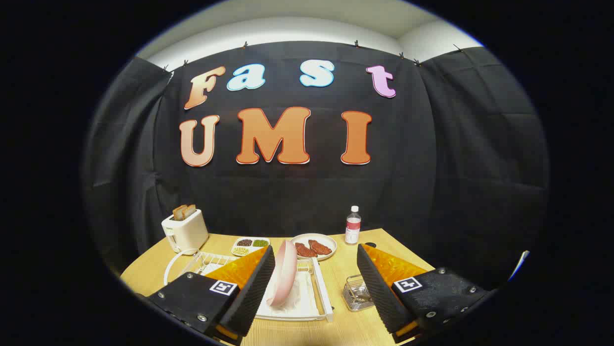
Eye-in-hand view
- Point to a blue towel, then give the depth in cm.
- Blue towel not found
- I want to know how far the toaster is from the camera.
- Roughly 42 cm
